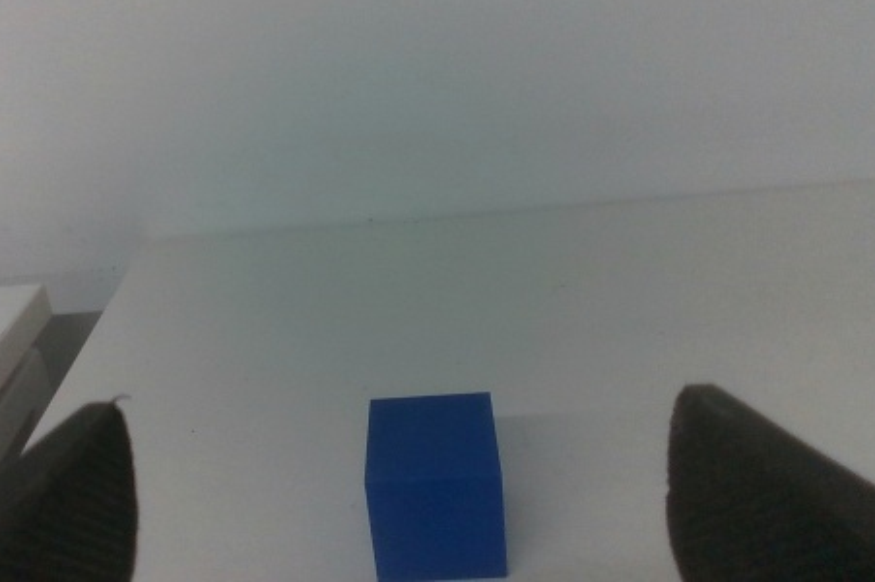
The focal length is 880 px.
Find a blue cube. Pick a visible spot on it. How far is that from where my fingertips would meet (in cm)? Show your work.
Where the fingertips would meet: pixel (400, 462), depth ≈ 11.9 cm
Blue cube: pixel (433, 484), depth ≈ 31.0 cm
Ahead = object depth - fingertip depth = 31.0 - 11.9 = 19.1 cm
Right of the fingertips ≈ 1.8 cm
Down from the fingertips ≈ 5.7 cm
Total distance = √(ahead² + right² + down²) = √(19.1² + 1.8² + 5.7²) = 20.0 cm
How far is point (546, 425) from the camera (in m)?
0.41
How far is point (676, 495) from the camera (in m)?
0.12
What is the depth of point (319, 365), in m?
0.48
